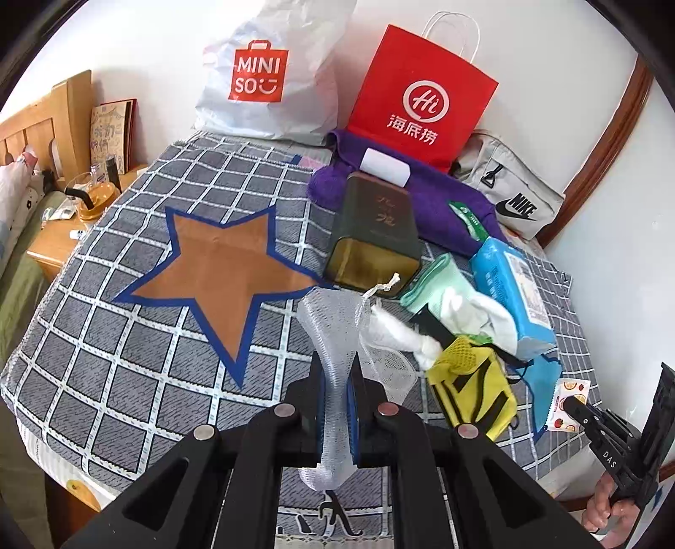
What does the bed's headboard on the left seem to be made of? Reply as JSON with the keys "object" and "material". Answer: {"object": "headboard", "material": "wood"}
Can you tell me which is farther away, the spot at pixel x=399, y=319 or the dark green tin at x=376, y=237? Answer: The spot at pixel x=399, y=319
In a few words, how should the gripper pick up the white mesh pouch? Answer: Pinch the gathered fabric gently.
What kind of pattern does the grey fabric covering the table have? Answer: It has a grid of pale lines forming dark grey squares.
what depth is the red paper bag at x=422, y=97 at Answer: 34cm
